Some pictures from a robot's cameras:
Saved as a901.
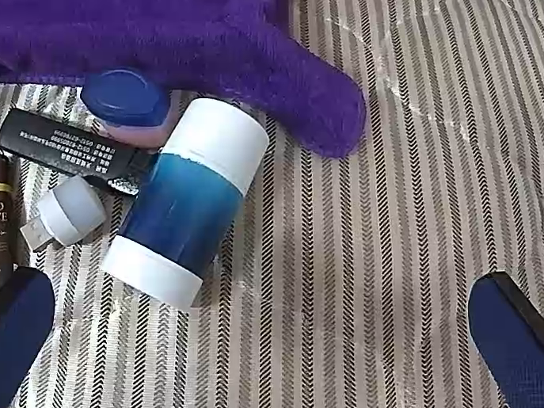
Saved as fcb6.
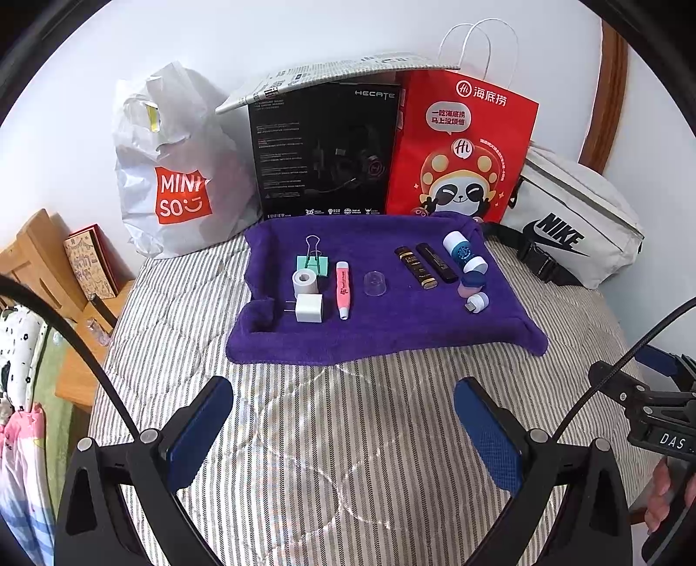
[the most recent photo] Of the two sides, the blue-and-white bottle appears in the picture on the right.
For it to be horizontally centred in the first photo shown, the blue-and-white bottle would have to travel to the right.
